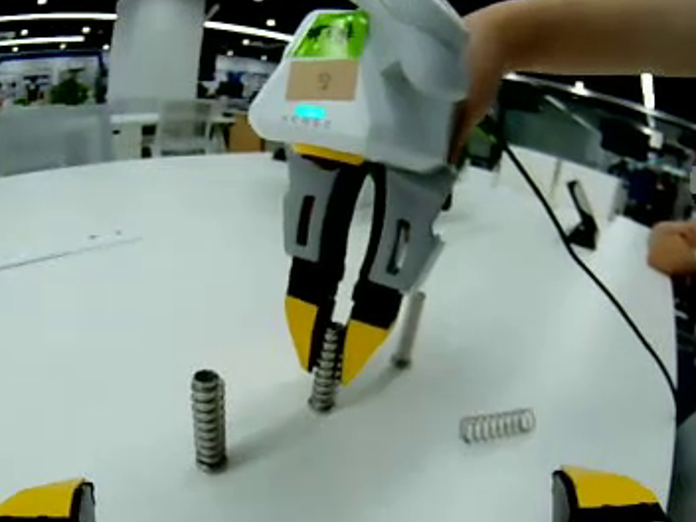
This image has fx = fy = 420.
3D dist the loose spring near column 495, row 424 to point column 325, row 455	11.3 centimetres
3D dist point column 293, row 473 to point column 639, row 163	520.1 centimetres
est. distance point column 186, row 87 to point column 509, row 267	557.5 centimetres
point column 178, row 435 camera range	20.5 centimetres
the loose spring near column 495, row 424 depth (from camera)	24.5 centimetres
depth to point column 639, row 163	390.6 centimetres
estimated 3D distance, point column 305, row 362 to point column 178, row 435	8.6 centimetres
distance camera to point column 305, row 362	24.0 centimetres
